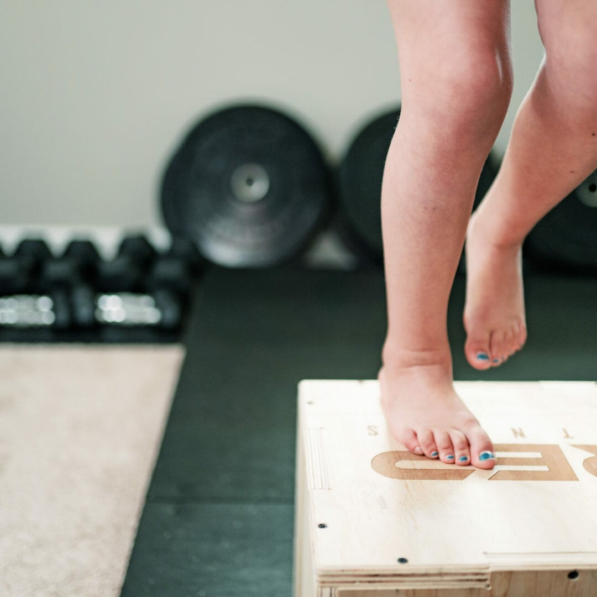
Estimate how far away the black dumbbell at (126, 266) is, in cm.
200.2
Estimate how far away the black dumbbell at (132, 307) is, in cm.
198.5
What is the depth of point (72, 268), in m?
1.99
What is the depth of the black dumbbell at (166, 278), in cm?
204.7
